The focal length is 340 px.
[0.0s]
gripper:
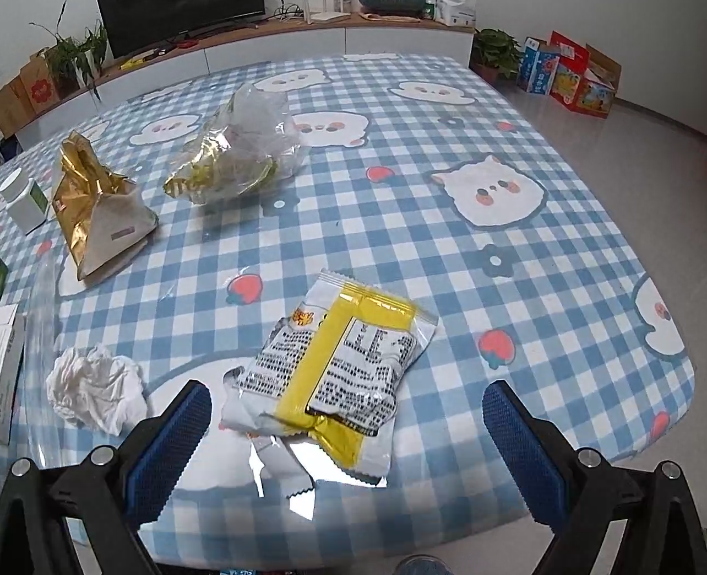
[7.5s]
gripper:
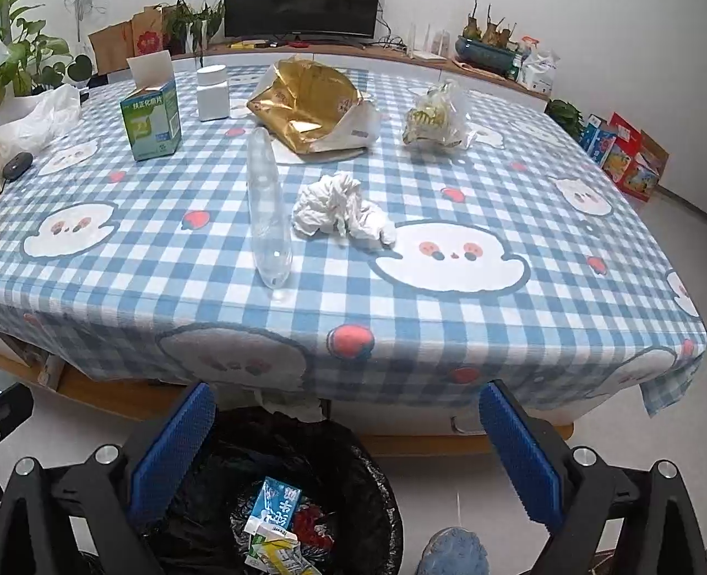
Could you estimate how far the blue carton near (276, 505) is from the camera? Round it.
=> 46 cm.
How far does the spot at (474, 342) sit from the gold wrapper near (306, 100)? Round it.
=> 32 cm.
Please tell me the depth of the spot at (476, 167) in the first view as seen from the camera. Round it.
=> 28 cm.
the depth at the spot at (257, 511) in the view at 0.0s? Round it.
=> 14 cm.
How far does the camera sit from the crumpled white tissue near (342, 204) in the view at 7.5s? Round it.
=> 22 cm.
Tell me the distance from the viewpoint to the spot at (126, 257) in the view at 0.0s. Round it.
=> 23 cm.
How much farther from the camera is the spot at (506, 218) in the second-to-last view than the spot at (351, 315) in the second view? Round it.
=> 4 cm.
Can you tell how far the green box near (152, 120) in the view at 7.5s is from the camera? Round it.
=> 27 cm.
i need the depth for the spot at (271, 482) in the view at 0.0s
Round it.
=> 14 cm.
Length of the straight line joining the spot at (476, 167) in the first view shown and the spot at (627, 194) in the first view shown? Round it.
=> 135 cm.
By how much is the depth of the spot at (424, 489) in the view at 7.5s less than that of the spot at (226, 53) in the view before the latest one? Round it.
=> 52 cm.
